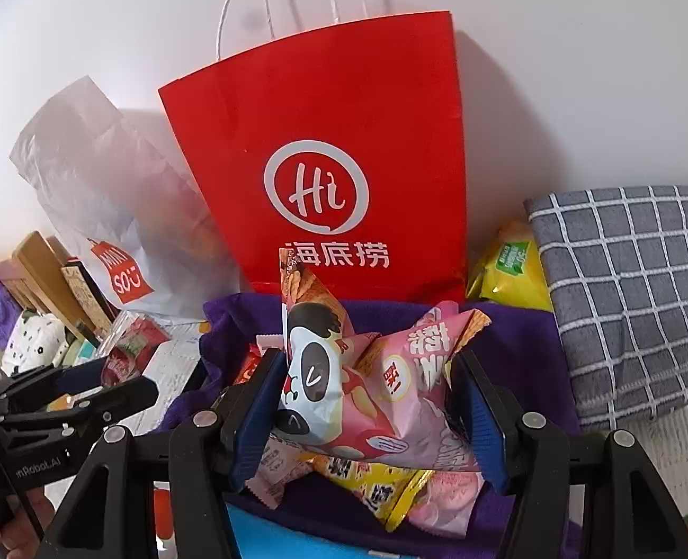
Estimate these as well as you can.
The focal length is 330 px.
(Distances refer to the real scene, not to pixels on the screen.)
pixel x=582, y=165 → pixel x=224, y=68 length: 14.0 inches
estimated depth of pixel x=588, y=145: 9.9 inches
pixel x=588, y=145 ↔ pixel x=448, y=108 distance: 8.3 inches
